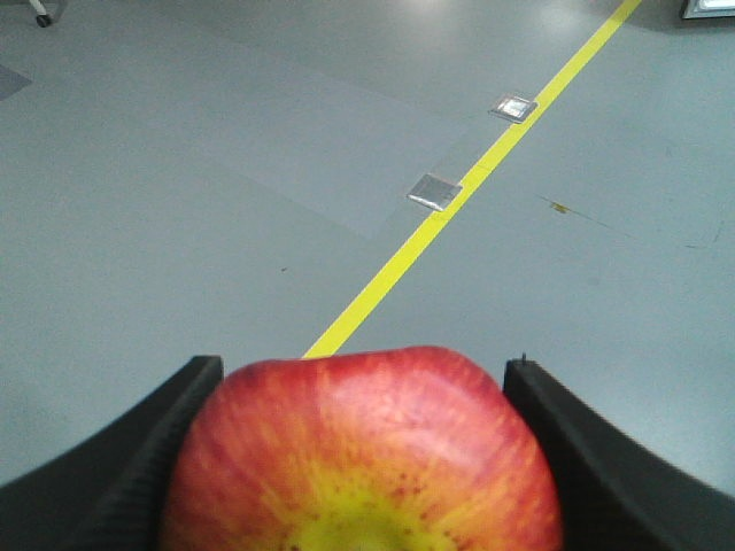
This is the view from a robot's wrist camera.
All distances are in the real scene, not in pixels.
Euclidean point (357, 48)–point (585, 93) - 2.7 ft
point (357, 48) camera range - 6.9 ft
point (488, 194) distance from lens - 5.2 ft
